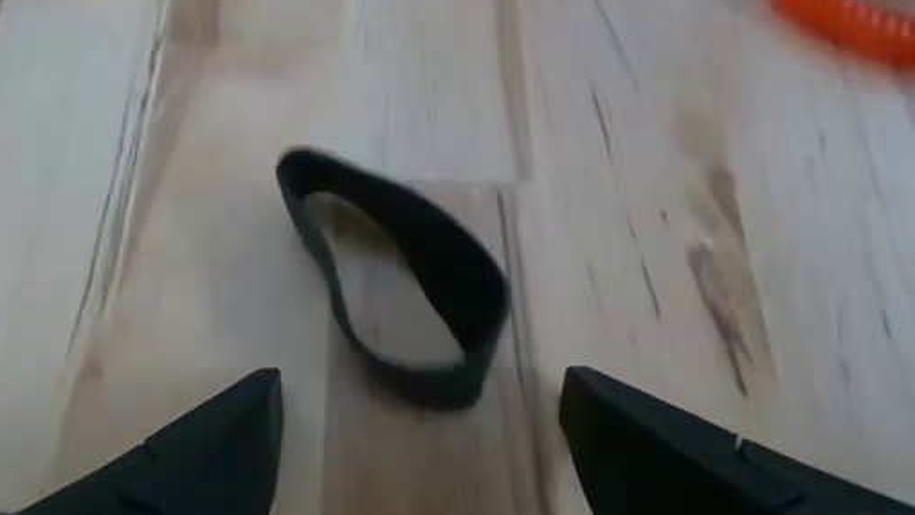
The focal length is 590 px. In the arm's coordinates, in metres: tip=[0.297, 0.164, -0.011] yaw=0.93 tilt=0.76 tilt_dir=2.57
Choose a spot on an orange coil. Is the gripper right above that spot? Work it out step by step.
Orange coil: pixel (894, 36)
Where the gripper would land: (435, 385)
Error right in the picture ≈ 0.108 m
Error up in the picture ≈ 0.081 m
Picture right, in the arm's axes = (cos(yaw), sin(yaw)) = (cos(0.93), sin(0.93)) = (0.598, 0.802)
Picture up, in the arm's axes = (-sin(yaw), cos(yaw)) = (-0.802, 0.598)
Move = error right × picture right + error up × picture up = 0.108 × (0.598, 0.802) + 0.081 × (-0.802, 0.598) = (0.000, 0.135) m
Target = tip + move = (0.297, 0.164) + (0.000, 0.135) = (0.297, 0.299) m
Distance to move = √(0.000² + 0.135²) = 0.135 m
Lined up (within 0.02 m)? 0.135 ≥ 0.02, so no
